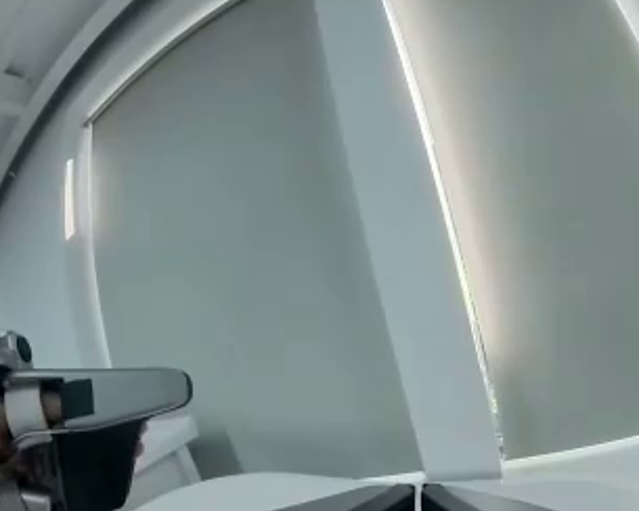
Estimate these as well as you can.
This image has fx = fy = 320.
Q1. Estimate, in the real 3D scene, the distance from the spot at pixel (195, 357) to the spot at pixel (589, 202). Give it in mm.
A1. Roughly 1463 mm

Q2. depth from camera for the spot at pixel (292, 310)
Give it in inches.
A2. Roughly 41.2 in

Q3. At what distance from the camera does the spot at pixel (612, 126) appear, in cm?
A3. Roughly 65.2 cm

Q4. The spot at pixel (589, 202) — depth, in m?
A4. Roughly 0.671 m

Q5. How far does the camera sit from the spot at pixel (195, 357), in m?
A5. Roughly 1.249 m

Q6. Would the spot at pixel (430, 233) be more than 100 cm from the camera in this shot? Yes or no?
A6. No

